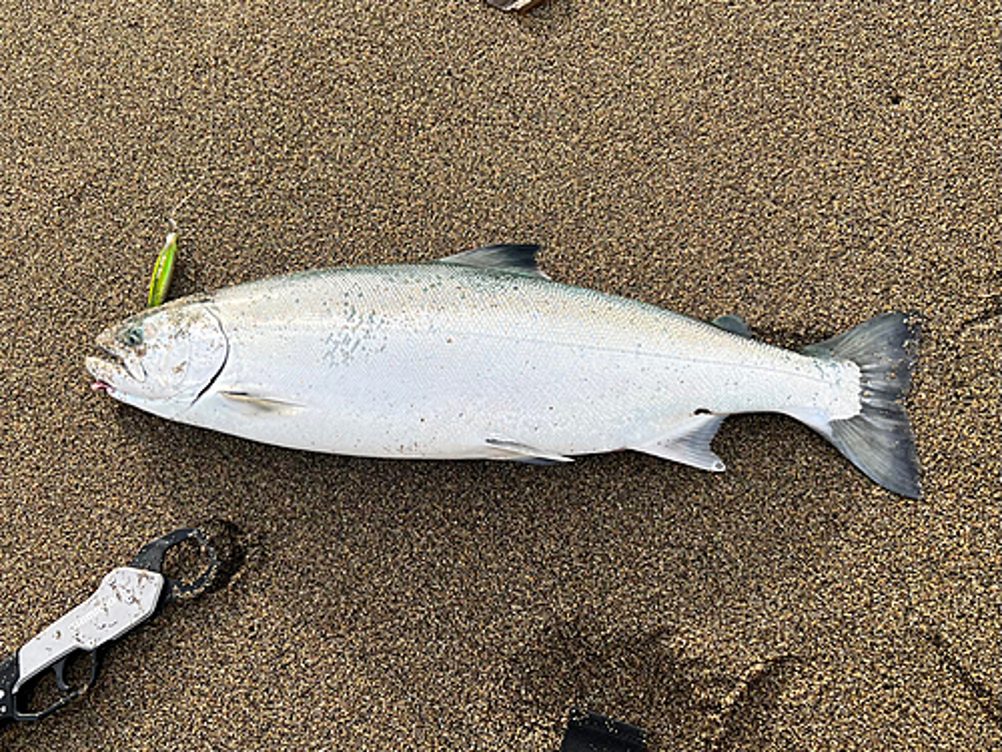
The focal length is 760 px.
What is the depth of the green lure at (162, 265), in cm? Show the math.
Endpoints: (172, 231), (155, 306)
Physical size ≈ 5.4 cm
Apparent size = √((172 - 155)² + (306 - 231)²) = 77 px
Distance = focal length × physical size / apparent size = 760 × 5.4 / 77 = 53.3 cm
